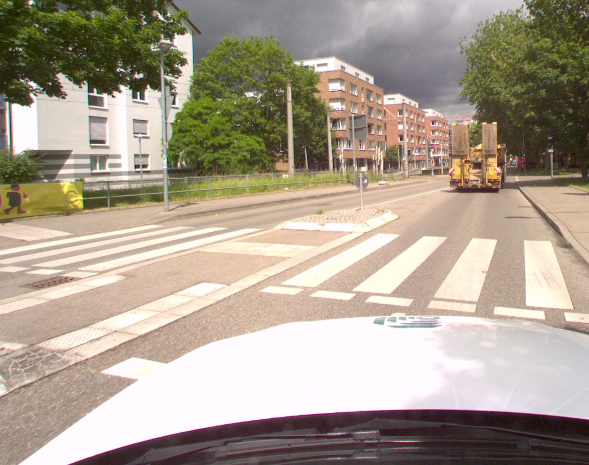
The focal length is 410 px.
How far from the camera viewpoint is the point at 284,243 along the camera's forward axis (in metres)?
8.51

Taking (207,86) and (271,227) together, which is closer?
(271,227)

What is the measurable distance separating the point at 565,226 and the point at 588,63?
43.4ft

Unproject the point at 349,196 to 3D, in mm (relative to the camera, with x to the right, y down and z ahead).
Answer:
(2644, -1638, 19542)

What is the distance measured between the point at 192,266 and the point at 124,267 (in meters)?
1.18

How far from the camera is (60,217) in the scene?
13783 mm

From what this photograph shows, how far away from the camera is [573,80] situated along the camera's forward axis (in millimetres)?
15937

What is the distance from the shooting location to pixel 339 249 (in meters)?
7.60

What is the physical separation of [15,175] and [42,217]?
61.1 ft

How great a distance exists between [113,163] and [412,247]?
31812 millimetres

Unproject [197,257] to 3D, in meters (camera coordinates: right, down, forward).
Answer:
(-1.52, 0.36, 7.77)

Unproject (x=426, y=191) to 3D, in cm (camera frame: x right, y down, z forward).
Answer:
(712, -207, 2139)

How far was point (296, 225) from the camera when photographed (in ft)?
33.2

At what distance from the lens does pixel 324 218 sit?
10679mm

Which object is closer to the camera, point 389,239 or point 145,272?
point 145,272

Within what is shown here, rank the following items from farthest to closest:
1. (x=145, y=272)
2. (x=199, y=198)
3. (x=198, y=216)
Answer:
(x=199, y=198), (x=198, y=216), (x=145, y=272)

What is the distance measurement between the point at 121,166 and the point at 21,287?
3034 cm

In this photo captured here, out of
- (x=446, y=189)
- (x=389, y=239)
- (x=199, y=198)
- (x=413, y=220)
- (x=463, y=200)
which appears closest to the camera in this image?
(x=389, y=239)

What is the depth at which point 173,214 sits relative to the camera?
542 inches

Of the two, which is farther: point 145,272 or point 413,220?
point 413,220

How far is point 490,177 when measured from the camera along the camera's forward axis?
18316mm

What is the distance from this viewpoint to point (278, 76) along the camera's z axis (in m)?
35.5

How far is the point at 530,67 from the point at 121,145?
2982 centimetres
